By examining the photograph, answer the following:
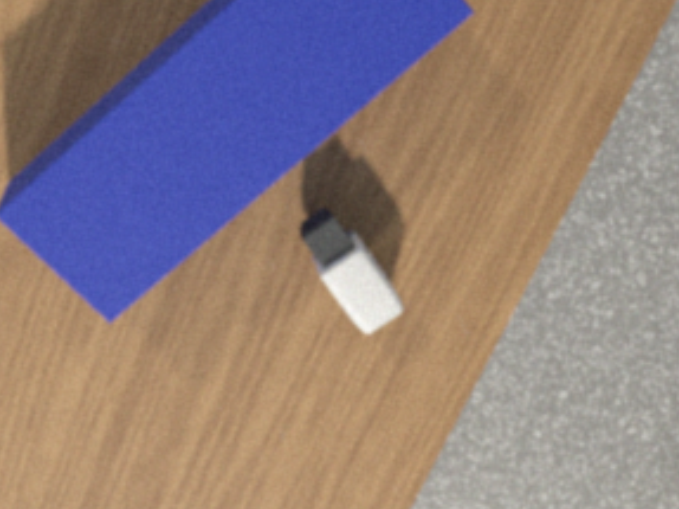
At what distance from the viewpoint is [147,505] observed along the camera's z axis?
1.154ft

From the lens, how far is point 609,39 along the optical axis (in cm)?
31.6

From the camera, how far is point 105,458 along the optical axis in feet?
1.12

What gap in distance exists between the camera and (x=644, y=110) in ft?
1.08

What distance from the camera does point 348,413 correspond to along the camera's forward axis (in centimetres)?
35.2

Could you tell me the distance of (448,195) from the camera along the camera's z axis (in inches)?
12.86

